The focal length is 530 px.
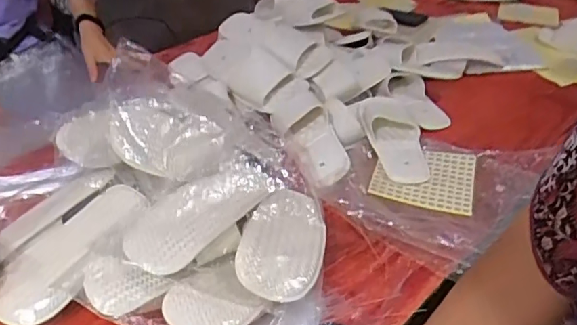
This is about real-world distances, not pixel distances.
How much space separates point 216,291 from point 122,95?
407 millimetres

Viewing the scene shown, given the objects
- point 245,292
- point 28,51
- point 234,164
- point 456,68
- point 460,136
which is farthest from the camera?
point 28,51

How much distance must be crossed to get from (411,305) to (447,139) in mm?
409

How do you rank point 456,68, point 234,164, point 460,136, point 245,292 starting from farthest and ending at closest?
point 456,68 → point 460,136 → point 234,164 → point 245,292

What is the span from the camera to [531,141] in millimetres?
1055

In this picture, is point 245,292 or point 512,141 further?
point 512,141

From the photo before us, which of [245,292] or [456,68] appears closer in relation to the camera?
[245,292]

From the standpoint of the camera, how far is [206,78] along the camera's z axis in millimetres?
1061

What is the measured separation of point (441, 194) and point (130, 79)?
64.3 cm

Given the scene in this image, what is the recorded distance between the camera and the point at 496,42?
1.318m

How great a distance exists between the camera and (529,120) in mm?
1085

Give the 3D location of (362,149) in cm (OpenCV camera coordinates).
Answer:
(13.8, -2.5, 98.8)

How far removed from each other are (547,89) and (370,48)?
398 mm

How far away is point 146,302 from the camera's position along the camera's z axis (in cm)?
64.5

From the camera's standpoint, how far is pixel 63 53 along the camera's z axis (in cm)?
136.4

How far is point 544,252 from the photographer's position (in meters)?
0.312

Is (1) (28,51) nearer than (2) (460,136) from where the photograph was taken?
No

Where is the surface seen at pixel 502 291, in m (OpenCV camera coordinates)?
(0.140, 0.084, 0.348)

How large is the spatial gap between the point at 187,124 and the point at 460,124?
0.545 m

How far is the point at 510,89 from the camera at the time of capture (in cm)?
116.8

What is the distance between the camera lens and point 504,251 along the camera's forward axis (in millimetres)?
354

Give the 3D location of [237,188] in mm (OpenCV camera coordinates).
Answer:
(-72, 37, 753)

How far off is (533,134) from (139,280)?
0.813 metres
